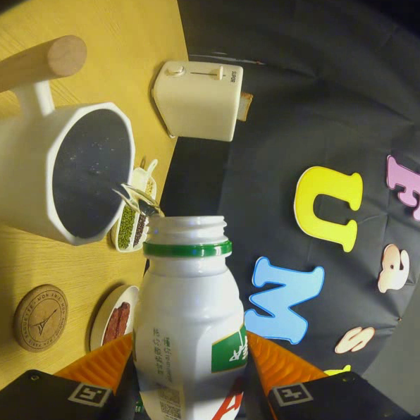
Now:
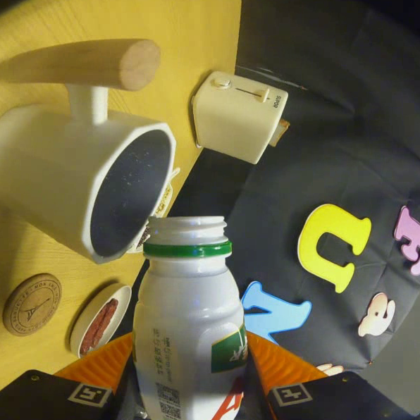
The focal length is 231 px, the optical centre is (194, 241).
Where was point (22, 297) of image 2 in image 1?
[28, 310]
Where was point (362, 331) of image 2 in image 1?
[383, 287]
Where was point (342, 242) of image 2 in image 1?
[338, 200]
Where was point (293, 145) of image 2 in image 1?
[265, 118]
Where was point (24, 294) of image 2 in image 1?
[29, 307]
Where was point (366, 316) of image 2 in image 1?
[382, 271]
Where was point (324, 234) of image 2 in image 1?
[318, 196]
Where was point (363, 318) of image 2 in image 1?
[380, 273]
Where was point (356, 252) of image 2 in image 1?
[355, 208]
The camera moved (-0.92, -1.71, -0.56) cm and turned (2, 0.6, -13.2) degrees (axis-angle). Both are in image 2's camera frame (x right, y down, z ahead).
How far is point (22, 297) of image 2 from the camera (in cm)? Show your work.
Same point in image 1: (28, 310)
Lens distortion: too large to triangulate
Depth by eye: about 16.6 cm
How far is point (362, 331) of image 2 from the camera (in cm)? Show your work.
Same point in image 1: (383, 287)
Lens distortion: too large to triangulate
Depth by eye: about 74.6 cm
